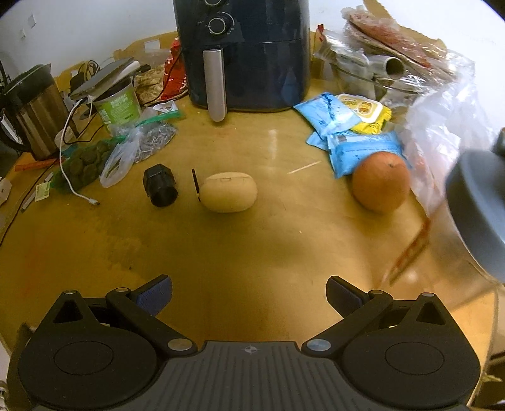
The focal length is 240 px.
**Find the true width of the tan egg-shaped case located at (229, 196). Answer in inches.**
roughly 2.0 inches

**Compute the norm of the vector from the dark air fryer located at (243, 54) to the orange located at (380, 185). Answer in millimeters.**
Looks like 307 millimeters.

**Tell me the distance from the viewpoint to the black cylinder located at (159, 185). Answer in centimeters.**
29.1 centimeters.

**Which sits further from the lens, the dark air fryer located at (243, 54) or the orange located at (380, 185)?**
The dark air fryer lies farther out.

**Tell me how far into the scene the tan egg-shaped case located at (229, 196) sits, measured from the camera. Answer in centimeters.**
Estimated at 27.3 centimeters.

